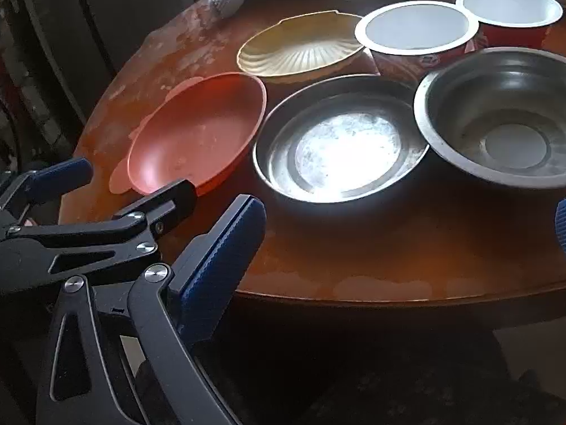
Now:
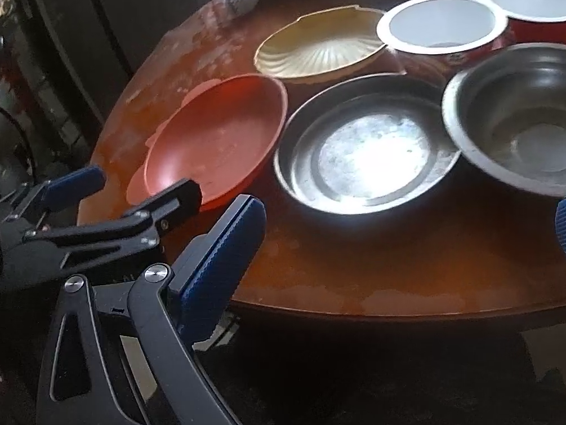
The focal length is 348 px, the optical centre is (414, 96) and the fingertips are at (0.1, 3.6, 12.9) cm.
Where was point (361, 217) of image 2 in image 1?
[333, 207]
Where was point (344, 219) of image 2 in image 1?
[318, 209]
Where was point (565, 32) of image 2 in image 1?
[537, 37]
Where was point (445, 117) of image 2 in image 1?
[416, 115]
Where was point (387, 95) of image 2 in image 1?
[362, 95]
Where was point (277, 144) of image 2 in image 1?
[255, 139]
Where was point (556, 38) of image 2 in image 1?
[527, 43]
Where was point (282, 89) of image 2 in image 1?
[262, 88]
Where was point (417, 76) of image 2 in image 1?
[391, 77]
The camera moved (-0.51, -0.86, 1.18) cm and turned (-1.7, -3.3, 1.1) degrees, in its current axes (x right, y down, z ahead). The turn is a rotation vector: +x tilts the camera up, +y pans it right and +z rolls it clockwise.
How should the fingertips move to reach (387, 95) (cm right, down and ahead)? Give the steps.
In image 1: (362, 95)
Lens distortion: small
With the camera's turn undone = (362, 95) rotated by (1.7, 3.3, -1.1) degrees = (382, 86)
Shift in y = 86 − 95 = -9 px, too small to triangulate
Depth ≈ 28.8 cm
Right of the camera = (x − centre x) × depth ÷ focal length = (387 − 414) × 28.8 ÷ 348 = -2.2 cm
Down from the camera = (y − centre y) × depth ÷ focal length = (95 − 96) × 28.8 ÷ 348 = -0.1 cm
From the fingertips = (right, down, depth) − fingertips = (-2.2, -0.1, 28.8) − (0.1, 3.6, 12.9) = (-2.3, -3.7, 15.9) cm
Between the fingers? no
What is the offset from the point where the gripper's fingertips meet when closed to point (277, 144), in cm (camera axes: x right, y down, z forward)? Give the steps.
In image 1: (255, 139)
Lens distortion: too large to triangulate
Depth ≈ 23.6 cm
Right of the camera ≈ -9.9 cm
Down from the camera ≈ 3.4 cm
From the fingertips = (right, down, depth) − fingertips = (-9.9, 3.4, 23.6) − (0.1, 3.6, 12.9) = (-10.0, -0.2, 10.7) cm
Between the fingers? no
